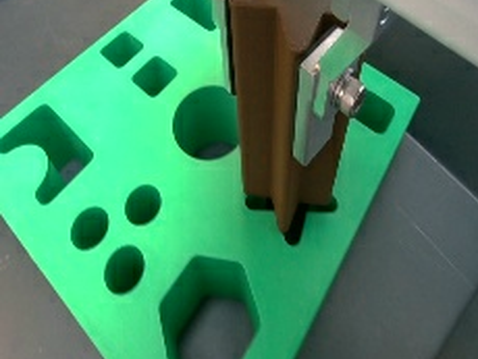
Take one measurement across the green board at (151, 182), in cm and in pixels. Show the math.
True span ≈ 23.0 cm
Endpoints: (22, 105), (327, 286)
Span in pixels = √((327 − 22)² + (286 − 105)²) = 355 px
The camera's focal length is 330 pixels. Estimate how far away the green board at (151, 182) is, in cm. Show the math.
Depth = focal length × true span / span in pixels = 330 × 23.0 / 355 = 21.4 cm
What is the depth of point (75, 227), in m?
0.194
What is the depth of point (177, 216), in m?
0.194
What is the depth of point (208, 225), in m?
0.192
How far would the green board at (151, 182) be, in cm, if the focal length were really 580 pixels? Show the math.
Depth = focal length × true span / span in pixels = 580 × 23.0 / 355 = 37.6 cm
